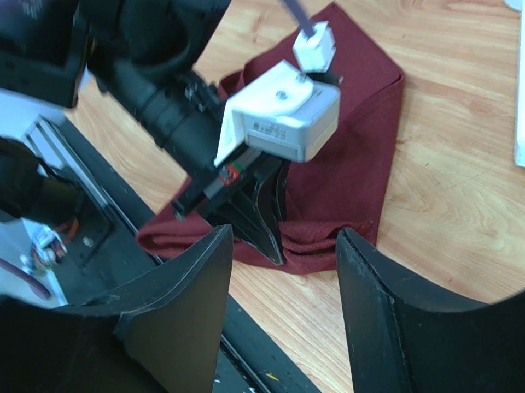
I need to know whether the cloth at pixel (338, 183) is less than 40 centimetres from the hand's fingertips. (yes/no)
Yes.
